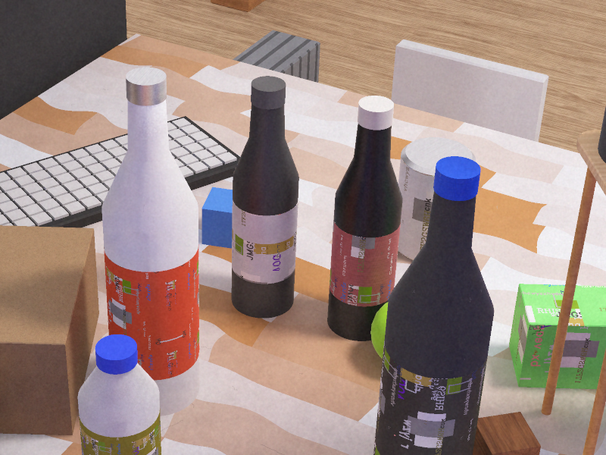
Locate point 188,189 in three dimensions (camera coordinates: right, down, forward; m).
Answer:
(-0.090, -0.030, 0.988)

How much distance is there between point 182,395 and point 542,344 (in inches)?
12.36

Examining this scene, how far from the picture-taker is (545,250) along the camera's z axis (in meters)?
1.302

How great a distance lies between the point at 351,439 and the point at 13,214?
452 mm

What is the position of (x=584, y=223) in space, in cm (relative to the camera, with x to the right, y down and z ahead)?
(21.9, -0.3, 98.0)

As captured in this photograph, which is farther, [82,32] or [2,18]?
[82,32]

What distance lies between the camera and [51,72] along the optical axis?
159.7cm

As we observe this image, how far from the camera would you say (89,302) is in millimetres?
1117

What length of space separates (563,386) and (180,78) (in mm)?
700

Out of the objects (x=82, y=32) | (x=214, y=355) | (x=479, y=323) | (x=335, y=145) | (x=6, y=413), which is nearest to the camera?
(x=479, y=323)

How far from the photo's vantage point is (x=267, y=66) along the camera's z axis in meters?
2.861

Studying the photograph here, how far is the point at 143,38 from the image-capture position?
5.557 feet

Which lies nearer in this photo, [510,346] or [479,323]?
[479,323]

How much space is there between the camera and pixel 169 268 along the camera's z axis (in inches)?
38.90

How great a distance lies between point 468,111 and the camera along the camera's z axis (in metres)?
2.636

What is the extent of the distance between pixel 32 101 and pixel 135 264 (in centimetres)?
61.0

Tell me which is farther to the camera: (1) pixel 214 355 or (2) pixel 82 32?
(2) pixel 82 32

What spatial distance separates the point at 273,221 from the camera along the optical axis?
112.8 centimetres

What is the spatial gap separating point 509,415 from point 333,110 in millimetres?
611

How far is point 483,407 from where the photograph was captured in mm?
1093

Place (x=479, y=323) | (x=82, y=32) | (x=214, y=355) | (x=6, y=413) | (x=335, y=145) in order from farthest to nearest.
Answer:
(x=82, y=32) > (x=335, y=145) > (x=214, y=355) > (x=6, y=413) > (x=479, y=323)

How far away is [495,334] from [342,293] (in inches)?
6.10

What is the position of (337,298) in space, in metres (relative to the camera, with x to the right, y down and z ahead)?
(0.032, 0.065, 1.150)
